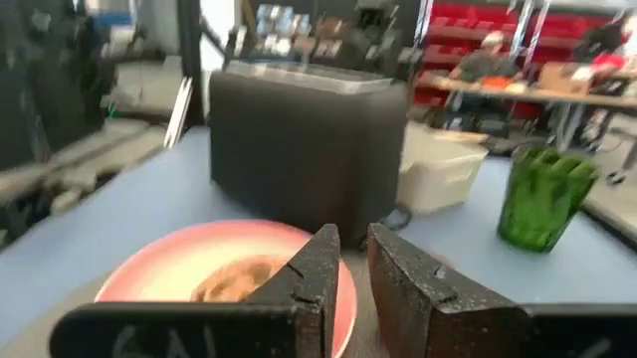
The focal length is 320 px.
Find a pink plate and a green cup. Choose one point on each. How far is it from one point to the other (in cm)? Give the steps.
Pink plate: at (160, 274), depth ≈ 28.1 cm
Green cup: at (551, 175), depth ≈ 35.4 cm
Gap across the image ≈ 41.1 cm
Depth gap = 35.4 − 28.1 = 7.3 cm
Straight-line distance = √(gap across the image² + depth gap²) = √(41.1² + 7.3²) = 41.7 cm
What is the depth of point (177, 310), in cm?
3.3
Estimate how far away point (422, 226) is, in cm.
43.0
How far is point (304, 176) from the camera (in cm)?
33.8
